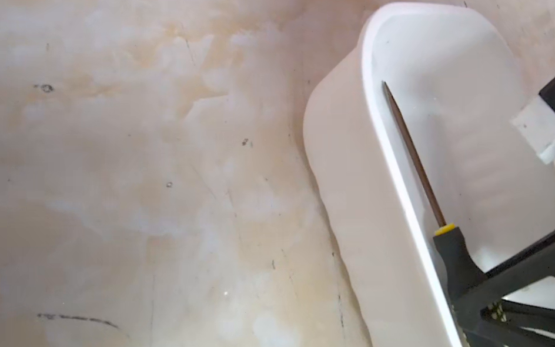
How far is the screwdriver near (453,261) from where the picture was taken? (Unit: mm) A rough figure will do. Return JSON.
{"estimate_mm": 219}
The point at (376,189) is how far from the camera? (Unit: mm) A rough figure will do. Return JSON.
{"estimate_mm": 166}
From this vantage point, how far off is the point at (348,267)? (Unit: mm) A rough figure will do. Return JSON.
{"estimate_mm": 202}
